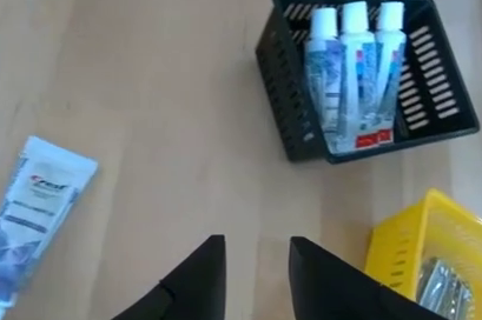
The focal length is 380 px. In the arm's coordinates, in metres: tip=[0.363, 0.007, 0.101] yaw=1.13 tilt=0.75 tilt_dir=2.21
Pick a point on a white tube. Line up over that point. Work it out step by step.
White tube: pixel (21, 232)
Where the gripper would land: (160, 275)
Gap right in the picture ≈ -0.069 m
Gap up in the picture ≈ 0.016 m
Picture right, in the arm's axes = (cos(yaw), sin(yaw)) = (cos(1.13), sin(1.13)) = (0.427, 0.904)
Picture up, in the arm's axes = (-sin(yaw), cos(yaw)) = (-0.904, 0.427)
Move = gap right * picture right + gap up * picture up = -0.069 * (0.427, 0.904) + 0.016 * (-0.904, 0.427) = (-0.044, -0.056) m
Goal = tip + move = (0.363, 0.007) + (-0.044, -0.056) = (0.319, -0.049) m
Distance to move = sqrt((-0.044)^2 + (-0.056)^2) = 0.071 m
Lined up to begin with (within 0.02 m)? 0.071 >= 0.02, so no
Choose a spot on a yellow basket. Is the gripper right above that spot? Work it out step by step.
Yellow basket: pixel (469, 271)
Where the gripper would land: (160, 275)
Gap right in the picture ≈ 0.242 m
Gap up in the picture ≈ 0.009 m
Picture right, in the arm's axes = (cos(yaw), sin(yaw)) = (cos(1.13), sin(1.13)) = (0.427, 0.904)
Picture up, in the arm's axes = (-sin(yaw), cos(yaw)) = (-0.904, 0.427)
Move = gap right * picture right + gap up * picture up = 0.242 * (0.427, 0.904) + 0.009 * (-0.904, 0.427) = (0.095, 0.223) m
Goal = tip + move = (0.363, 0.007) + (0.095, 0.223) = (0.458, 0.230) m
Distance to move = sqrt(0.095^2 + 0.223^2) = 0.242 m
Lined up (within 0.02 m)? 0.242 >= 0.02, so no
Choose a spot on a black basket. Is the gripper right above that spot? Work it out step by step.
Black basket: pixel (364, 67)
Where the gripper would land: (160, 275)
Gap right in the picture ≈ 0.125 m
Gap up in the picture ≈ 0.141 m
Picture right, in the arm's axes = (cos(yaw), sin(yaw)) = (cos(1.13), sin(1.13)) = (0.427, 0.904)
Picture up, in the arm's axes = (-sin(yaw), cos(yaw)) = (-0.904, 0.427)
Move = gap right * picture right + gap up * picture up = 0.125 * (0.427, 0.904) + 0.141 * (-0.904, 0.427) = (-0.074, 0.173) m
Goal = tip + move = (0.363, 0.007) + (-0.074, 0.173) = (0.289, 0.180) m
Distance to move = sqrt((-0.074)^2 + 0.173^2) = 0.188 m
Lined up (within 0.02 m)? 0.188 >= 0.02, so no
